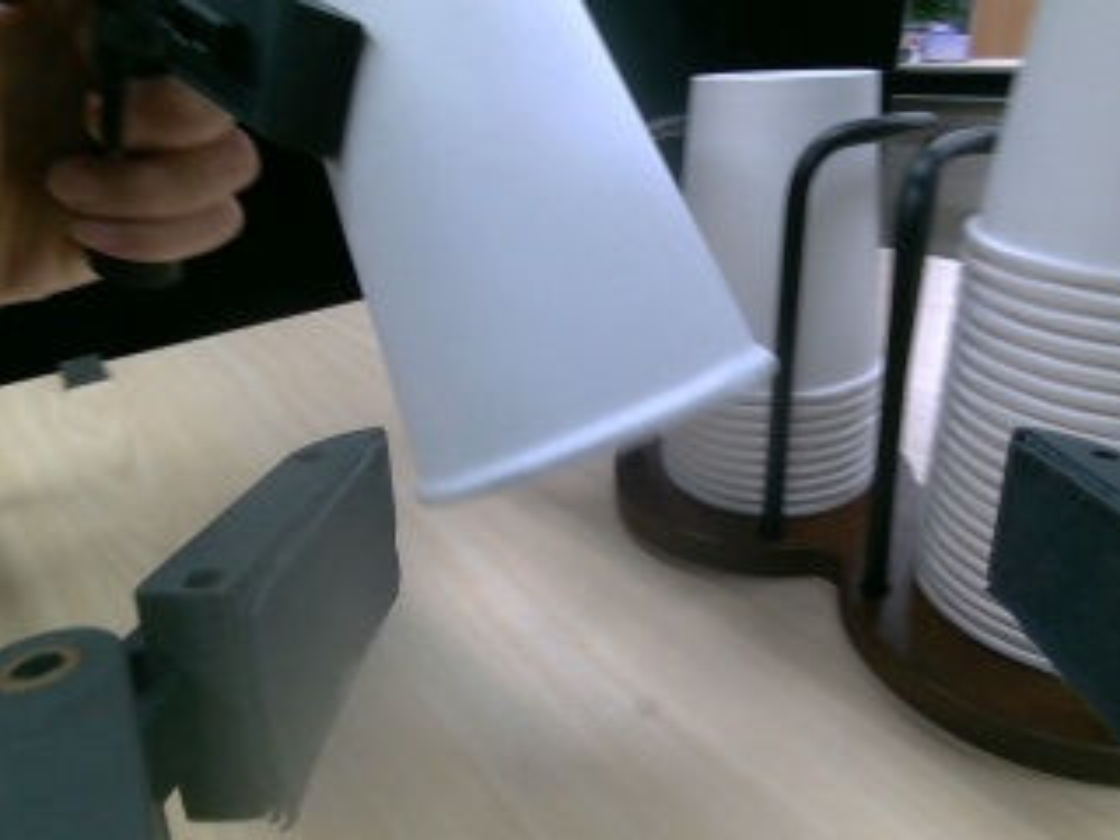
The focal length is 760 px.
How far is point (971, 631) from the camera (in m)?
0.194
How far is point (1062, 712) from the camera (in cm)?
17.3
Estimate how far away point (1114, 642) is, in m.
0.074
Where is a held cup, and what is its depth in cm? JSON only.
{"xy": [533, 246], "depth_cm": 12.1}
